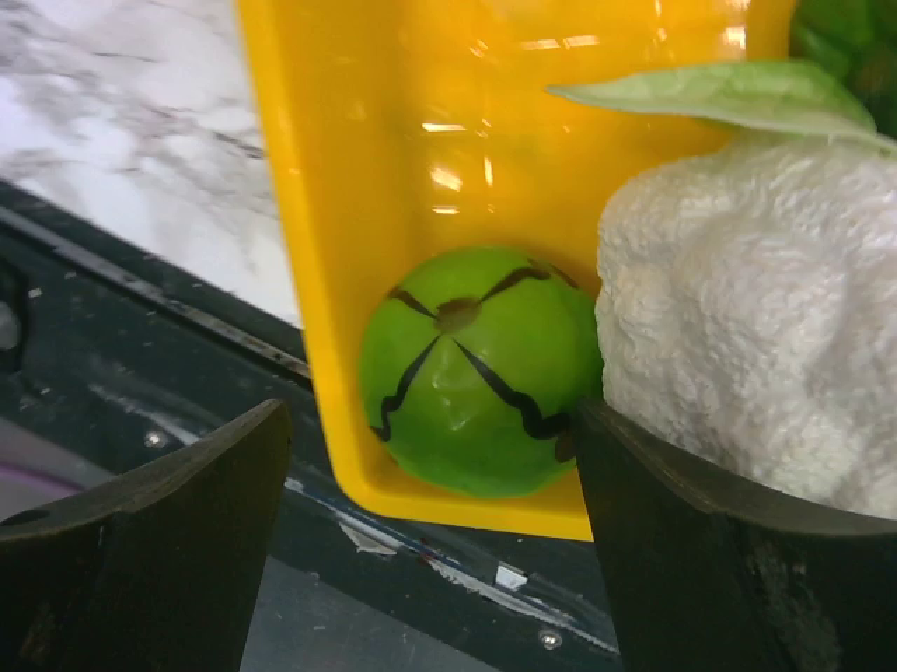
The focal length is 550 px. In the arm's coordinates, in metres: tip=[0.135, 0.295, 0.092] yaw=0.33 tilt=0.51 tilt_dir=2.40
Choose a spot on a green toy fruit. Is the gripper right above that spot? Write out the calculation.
Green toy fruit: at (481, 356)
Where the gripper would land: (429, 411)
Offset right in the image: about 0.013 m
Offset up in the image: about 0.018 m
Image right, in the arm's axes = (cos(yaw), sin(yaw)) = (cos(0.33), sin(0.33)) = (0.946, 0.324)
Image up, in the arm's axes = (-sin(yaw), cos(yaw)) = (-0.324, 0.946)
Move = offset right * image right + offset up * image up = 0.013 * (0.946, 0.324) + 0.018 * (-0.324, 0.946) = (0.006, 0.021) m
Goal = tip + move = (0.135, 0.295) + (0.006, 0.021) = (0.141, 0.316) m
Distance to move = sqrt(0.006^2 + 0.021^2) = 0.022 m
Lined up (within 0.02 m)? 0.022 >= 0.02, so no
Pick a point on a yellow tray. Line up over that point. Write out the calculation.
Yellow tray: at (418, 140)
Where the gripper would land: (429, 411)
Offset right in the image: about -0.025 m
Offset up in the image: about 0.063 m
Image right, in the arm's axes = (cos(yaw), sin(yaw)) = (cos(0.33), sin(0.33)) = (0.946, 0.324)
Image up, in the arm's axes = (-sin(yaw), cos(yaw)) = (-0.324, 0.946)
Move = offset right * image right + offset up * image up = -0.025 * (0.946, 0.324) + 0.063 * (-0.324, 0.946) = (-0.044, 0.051) m
Goal = tip + move = (0.135, 0.295) + (-0.044, 0.051) = (0.091, 0.346) m
Distance to move = sqrt((-0.044)^2 + 0.051^2) = 0.067 m
Already lined up (within 0.02 m)? 0.067 >= 0.02, so no
